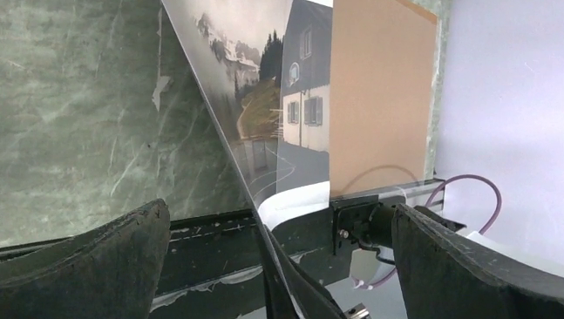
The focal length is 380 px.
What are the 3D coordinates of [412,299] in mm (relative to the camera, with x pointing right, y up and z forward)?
(42, -45, 118)

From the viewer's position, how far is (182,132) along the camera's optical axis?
0.357 meters

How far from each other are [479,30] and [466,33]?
0.026m

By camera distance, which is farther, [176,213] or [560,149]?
[560,149]

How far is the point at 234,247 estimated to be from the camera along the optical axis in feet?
1.365

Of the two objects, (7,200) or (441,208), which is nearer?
(7,200)

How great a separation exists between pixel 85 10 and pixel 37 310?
10.87 inches

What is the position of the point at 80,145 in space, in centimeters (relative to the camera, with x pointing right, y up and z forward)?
(-15.7, 1.0, 29.8)

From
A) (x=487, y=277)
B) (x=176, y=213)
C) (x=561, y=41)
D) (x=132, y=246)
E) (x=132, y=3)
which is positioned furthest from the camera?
(x=561, y=41)

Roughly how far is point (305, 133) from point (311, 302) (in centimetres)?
27.7

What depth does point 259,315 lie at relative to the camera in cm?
45.3

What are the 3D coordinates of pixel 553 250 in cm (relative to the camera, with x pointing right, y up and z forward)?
(50.3, -16.9, 67.0)

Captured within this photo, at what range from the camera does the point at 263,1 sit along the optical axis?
399 millimetres

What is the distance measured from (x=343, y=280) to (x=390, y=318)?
211 mm

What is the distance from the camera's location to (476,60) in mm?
749

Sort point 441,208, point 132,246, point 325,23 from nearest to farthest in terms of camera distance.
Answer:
point 132,246 → point 325,23 → point 441,208

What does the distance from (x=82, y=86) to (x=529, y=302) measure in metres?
0.314

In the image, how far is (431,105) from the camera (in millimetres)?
715

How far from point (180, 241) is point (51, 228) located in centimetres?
11.2

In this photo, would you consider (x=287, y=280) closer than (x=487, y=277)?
No

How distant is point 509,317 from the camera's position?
65 mm

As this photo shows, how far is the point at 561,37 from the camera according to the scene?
2.122ft

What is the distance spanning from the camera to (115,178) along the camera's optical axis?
319 millimetres
